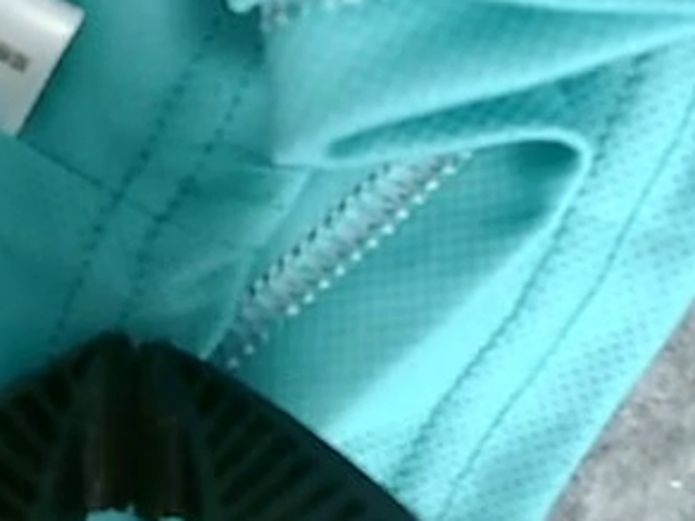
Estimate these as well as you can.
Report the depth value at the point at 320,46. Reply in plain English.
That's 11.2 cm.

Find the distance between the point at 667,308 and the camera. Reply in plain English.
13.1 cm, roughly.

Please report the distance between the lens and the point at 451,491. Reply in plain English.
It's about 13.3 cm away.

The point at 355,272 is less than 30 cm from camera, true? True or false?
true

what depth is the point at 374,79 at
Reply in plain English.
Close to 11.2 cm.

